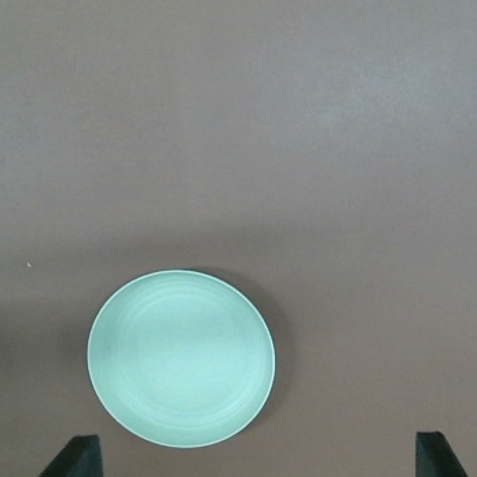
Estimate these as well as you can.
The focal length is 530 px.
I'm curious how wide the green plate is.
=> I'd put it at 9 inches.
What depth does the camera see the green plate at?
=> Somewhere near 25 inches.
